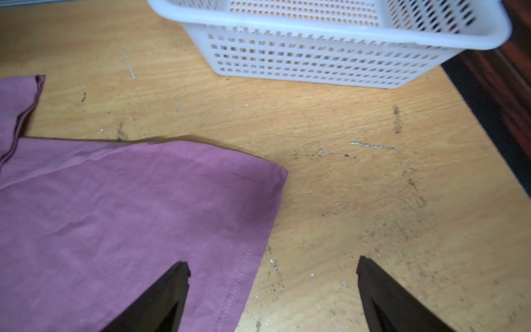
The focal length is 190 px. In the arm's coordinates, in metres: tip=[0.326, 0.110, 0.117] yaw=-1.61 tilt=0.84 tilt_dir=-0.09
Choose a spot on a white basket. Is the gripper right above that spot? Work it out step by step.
White basket: pixel (366, 43)
Where the gripper would land: (262, 256)
Offset right in the picture ≈ 0.098 m
Offset up in the picture ≈ 0.187 m
Picture right, in the arm's axes = (cos(yaw), sin(yaw)) = (cos(-1.61), sin(-1.61)) = (-0.039, -0.999)
Picture up, in the arm's axes = (-sin(yaw), cos(yaw)) = (0.999, -0.039)
Move = offset right × picture right + offset up × picture up = 0.098 × (-0.039, -0.999) + 0.187 × (0.999, -0.039) = (0.183, -0.105) m
New position = tip + move = (0.326, 0.110) + (0.183, -0.105) = (0.509, 0.005) m
Length of the move = √(0.183² + (-0.105)²) = 0.211 m
Lined up (within 0.02 m)? 0.211 ≥ 0.02, so no
